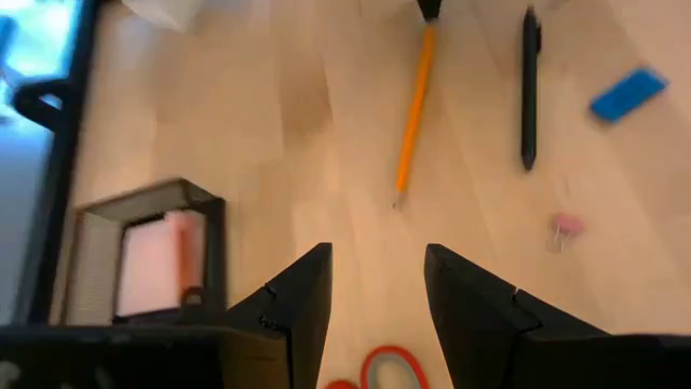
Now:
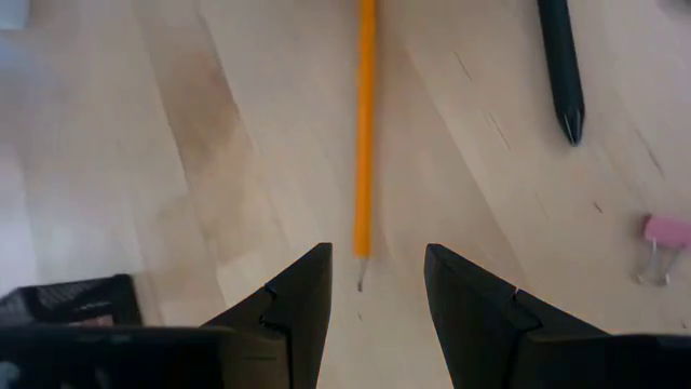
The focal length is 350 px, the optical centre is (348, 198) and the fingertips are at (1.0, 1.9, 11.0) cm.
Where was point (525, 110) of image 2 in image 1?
[504, 149]
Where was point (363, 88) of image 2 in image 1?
[414, 113]
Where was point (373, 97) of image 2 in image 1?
[419, 118]
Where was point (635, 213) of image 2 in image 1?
[553, 212]
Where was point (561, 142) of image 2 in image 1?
[521, 170]
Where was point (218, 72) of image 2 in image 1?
[324, 90]
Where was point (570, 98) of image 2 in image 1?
[529, 147]
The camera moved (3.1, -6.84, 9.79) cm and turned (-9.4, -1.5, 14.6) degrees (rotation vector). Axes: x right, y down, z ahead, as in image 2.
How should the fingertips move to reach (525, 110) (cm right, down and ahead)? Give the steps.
In image 1: (504, 149)
Lens distortion: small
Corrected for the turn = (504, 149) rotated by (9.4, 1.5, -14.6) degrees = (497, 46)
Shift in y = 46 - 110 = -64 px
Pixels from centre = 46 - 198 = -152 px
Depth = (focal length * move down - pixels from centre * move ahead) / shift = (350 * (-6.84) - (-152) * 9.79) / (-64) = (-2394 - (-1488.08)) / (-64) = -905.92 / (-64) = 14.2 cm
Right of the camera = (x - centre x) * depth / focal length = (525 - 348) * 14.2 / 350 = 7.2 cm
Down from the camera = (y - centre y) * depth / focal length = (110 - 198) * 14.2 / 350 = -3.6 cm
Offset = (right, down, depth) - fingertips = (7.2, -3.6, 14.2) - (1.0, 1.9, 11.0) = (6.2, -5.5, 3.2) cm
Between the fingers? no
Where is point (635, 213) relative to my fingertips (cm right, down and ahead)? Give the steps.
In image 1: (553, 212)
Lens distortion: small
Corrected for the turn = (553, 212) rotated by (9.4, 1.5, -14.6) degrees = (559, 99)
Shift in y = 99 - 213 = -114 px
Pixels from centre = 99 - 198 = -99 px
Depth = (focal length * move down - pixels from centre * move ahead) / shift = (350 * (-6.84) - (-99) * 9.79) / (-114) = (-2394 - (-969.21)) / (-114) = -1424.79 / (-114) = 12.5 cm
Right of the camera: about 10.4 cm
Down from the camera: about 0.6 cm
Offset = (right, down, depth) - fingertips = (10.4, 0.6, 12.5) - (1.0, 1.9, 11.0) = (9.4, -1.3, 1.5) cm
Between the fingers? no
